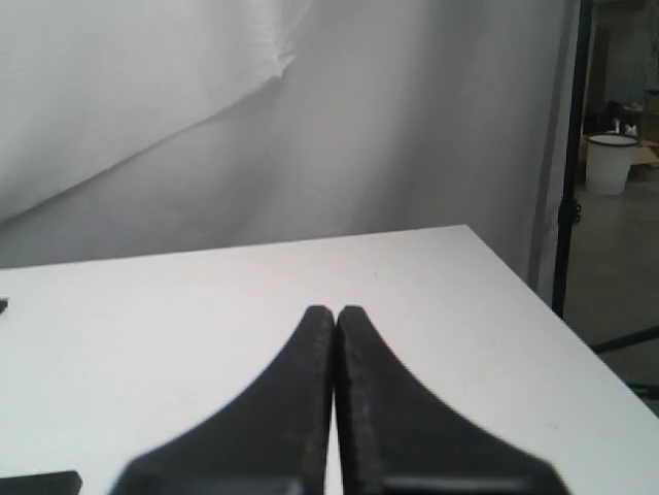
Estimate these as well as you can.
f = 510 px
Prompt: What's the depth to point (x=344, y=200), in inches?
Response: 34.9 in

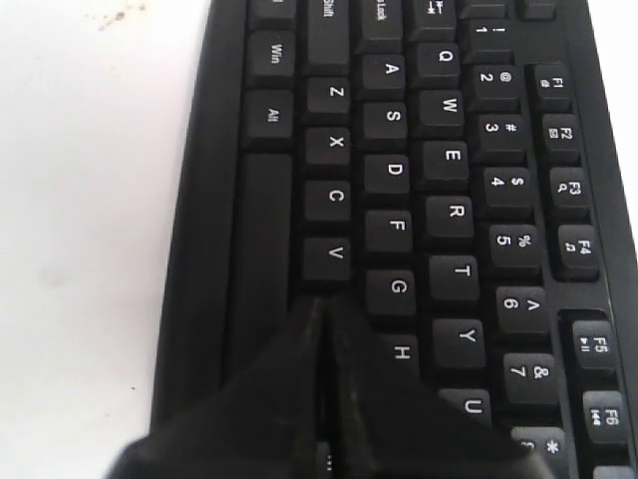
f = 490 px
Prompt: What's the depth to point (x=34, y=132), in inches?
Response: 7.2 in

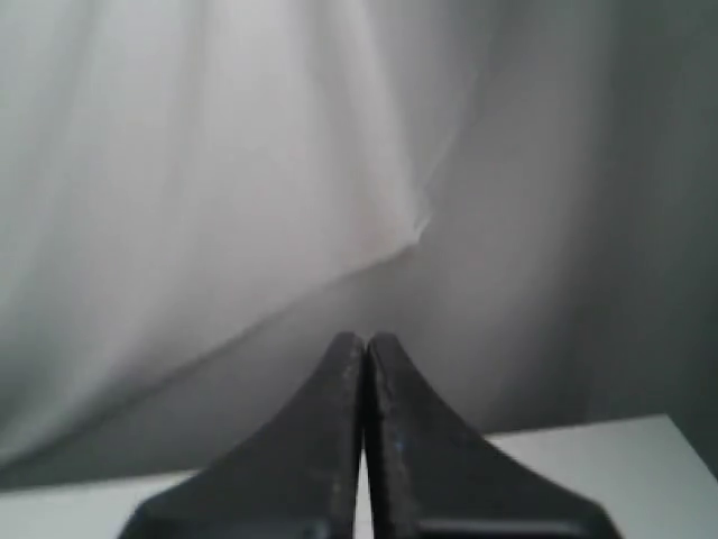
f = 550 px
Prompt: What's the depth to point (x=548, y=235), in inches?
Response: 29.4 in

